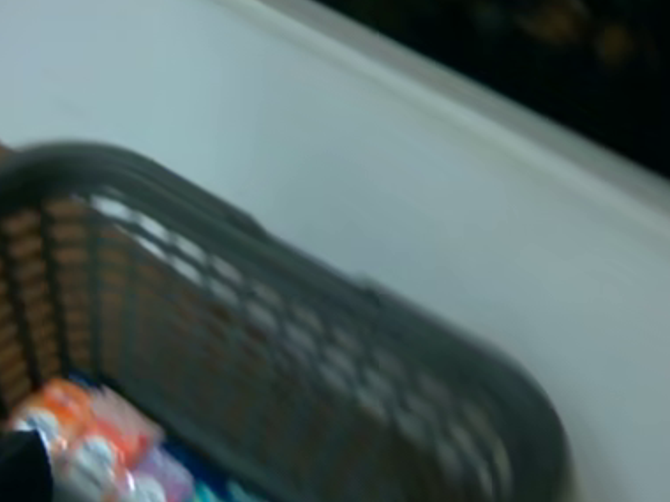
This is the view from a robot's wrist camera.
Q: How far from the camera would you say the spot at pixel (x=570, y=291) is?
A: 47.0 centimeters
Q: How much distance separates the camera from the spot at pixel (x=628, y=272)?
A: 43.5 centimeters
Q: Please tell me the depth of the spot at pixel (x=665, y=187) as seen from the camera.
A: 41.6 centimeters
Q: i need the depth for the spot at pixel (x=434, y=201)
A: 50.8 centimeters
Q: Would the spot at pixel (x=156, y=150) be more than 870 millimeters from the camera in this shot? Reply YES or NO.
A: NO
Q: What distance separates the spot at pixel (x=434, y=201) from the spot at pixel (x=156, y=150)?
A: 35.9 centimeters
